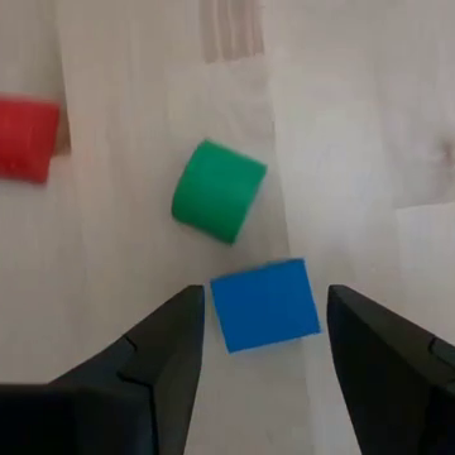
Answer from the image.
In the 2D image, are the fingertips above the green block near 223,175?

No.

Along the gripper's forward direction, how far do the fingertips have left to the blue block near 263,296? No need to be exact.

About 4cm.

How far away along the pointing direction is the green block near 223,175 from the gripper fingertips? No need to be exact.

About 6cm.

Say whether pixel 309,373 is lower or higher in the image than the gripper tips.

Lower.

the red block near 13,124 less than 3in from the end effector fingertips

No.

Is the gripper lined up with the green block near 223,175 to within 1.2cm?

No.

